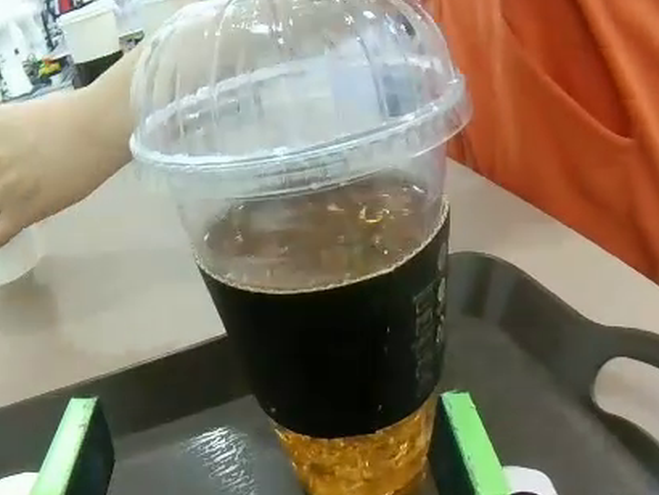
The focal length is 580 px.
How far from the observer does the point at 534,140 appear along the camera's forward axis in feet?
1.410

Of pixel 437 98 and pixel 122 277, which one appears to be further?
pixel 122 277

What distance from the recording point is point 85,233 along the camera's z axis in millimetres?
478

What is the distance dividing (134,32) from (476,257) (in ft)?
2.028

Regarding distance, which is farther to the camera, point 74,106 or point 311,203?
point 74,106

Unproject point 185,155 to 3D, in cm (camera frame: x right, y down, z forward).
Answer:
(-3.3, -2.1, 13.1)

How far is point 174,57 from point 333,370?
0.302ft

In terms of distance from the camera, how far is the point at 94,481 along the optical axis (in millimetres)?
112

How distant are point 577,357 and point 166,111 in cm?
19.9

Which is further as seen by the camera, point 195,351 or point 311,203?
point 195,351

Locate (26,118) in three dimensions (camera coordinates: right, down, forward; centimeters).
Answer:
(-19.1, -8.3, 32.9)

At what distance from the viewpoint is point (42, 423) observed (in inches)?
9.77

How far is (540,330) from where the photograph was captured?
260 millimetres

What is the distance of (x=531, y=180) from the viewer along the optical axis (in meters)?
0.448

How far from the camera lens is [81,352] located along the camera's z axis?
0.329 metres

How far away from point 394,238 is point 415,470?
10.8 cm

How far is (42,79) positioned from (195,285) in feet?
7.642

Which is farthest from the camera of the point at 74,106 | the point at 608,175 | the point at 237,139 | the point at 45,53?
the point at 45,53

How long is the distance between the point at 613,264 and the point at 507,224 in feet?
0.268

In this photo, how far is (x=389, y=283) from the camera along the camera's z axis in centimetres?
14.8

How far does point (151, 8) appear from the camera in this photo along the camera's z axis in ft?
2.239

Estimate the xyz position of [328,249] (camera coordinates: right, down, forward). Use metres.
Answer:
(0.000, 0.001, 0.139)

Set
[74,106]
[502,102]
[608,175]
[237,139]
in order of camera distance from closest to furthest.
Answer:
[237,139]
[74,106]
[608,175]
[502,102]
